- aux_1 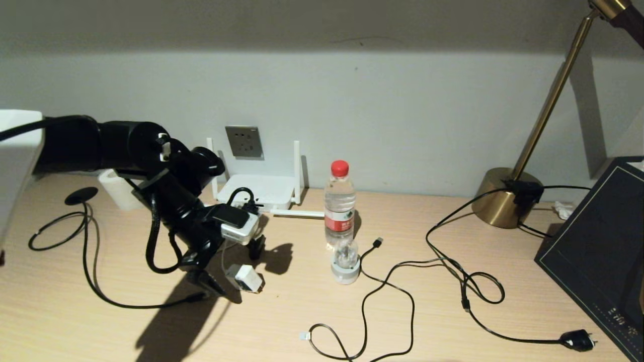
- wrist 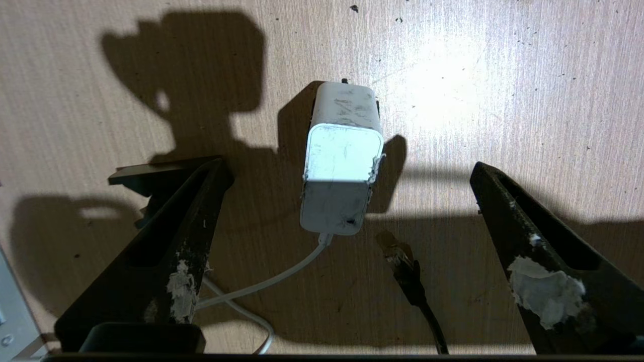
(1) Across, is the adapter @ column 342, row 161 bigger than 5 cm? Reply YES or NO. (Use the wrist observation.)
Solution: NO
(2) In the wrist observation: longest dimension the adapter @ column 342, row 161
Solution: 7.4 cm
